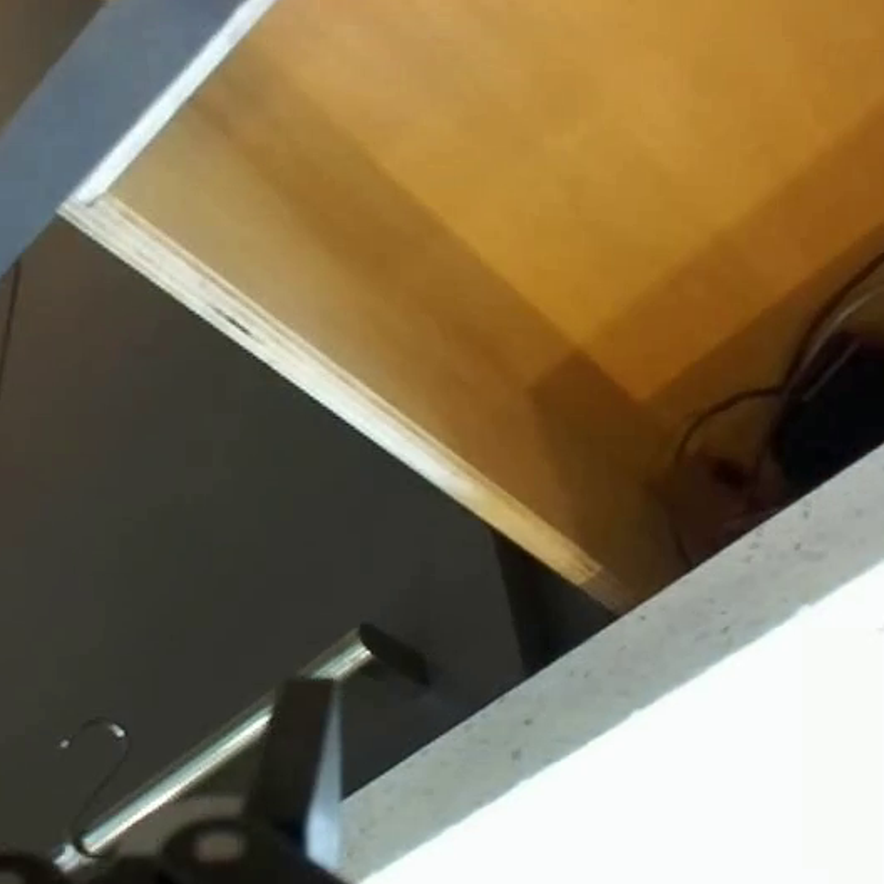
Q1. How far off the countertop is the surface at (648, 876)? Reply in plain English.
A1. It's 0.000 metres up.

